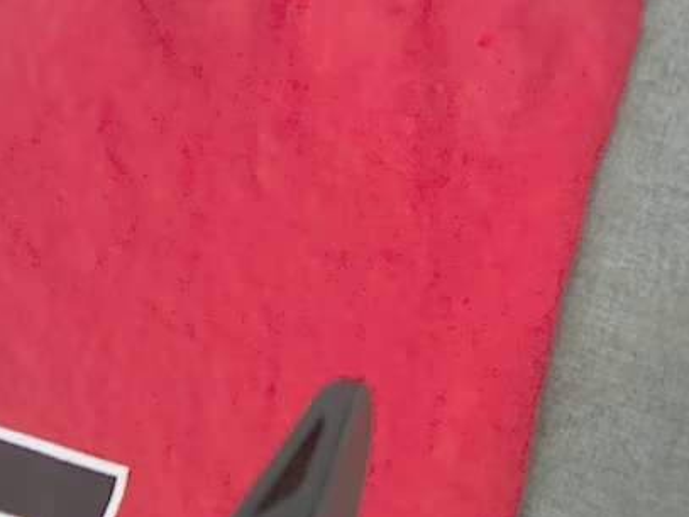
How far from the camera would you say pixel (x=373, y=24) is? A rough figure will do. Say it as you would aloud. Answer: Nine inches.
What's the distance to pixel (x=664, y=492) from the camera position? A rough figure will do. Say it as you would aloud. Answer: Seven inches.
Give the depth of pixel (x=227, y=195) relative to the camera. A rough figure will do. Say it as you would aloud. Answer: Nine inches.
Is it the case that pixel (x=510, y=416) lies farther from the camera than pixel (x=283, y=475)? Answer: Yes.
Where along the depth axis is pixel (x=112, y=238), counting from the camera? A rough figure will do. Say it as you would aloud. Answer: Nine inches.
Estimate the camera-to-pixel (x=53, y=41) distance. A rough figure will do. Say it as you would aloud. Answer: Ten inches.
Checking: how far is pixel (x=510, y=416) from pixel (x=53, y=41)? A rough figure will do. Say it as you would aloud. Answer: Six inches.
